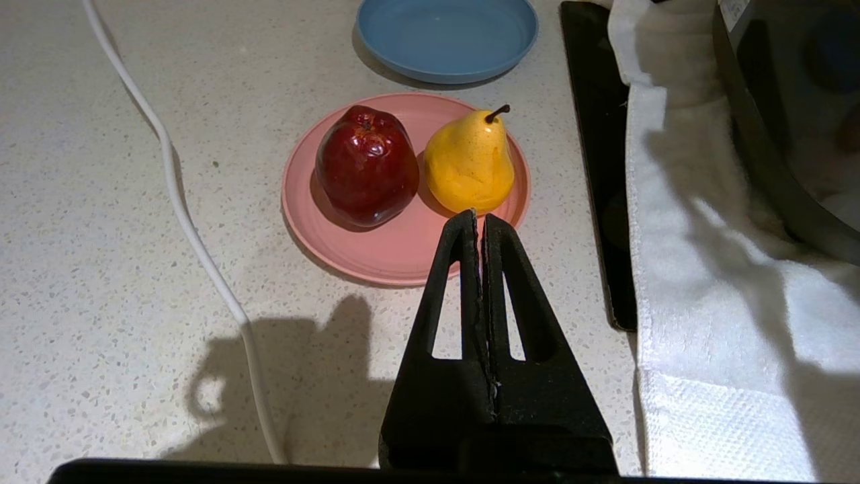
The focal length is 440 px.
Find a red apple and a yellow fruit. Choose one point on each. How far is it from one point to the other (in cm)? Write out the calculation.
Red apple: pixel (365, 170), depth ≈ 28.8 cm
Yellow fruit: pixel (467, 156), depth ≈ 30.7 cm
Gap in the image plane ≈ 6.9 cm
Depth gap = 30.7 - 28.8 = 1.9 cm
Distance = √(gap in the image plane² + depth gap²) = √(6.9² + 1.9²) = 7.2 cm
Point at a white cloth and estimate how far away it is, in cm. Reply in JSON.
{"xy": [748, 301], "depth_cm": 32.0}
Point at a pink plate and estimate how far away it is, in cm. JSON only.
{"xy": [383, 256], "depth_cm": 33.5}
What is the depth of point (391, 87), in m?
0.45
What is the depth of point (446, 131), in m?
0.32
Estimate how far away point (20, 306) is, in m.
0.31
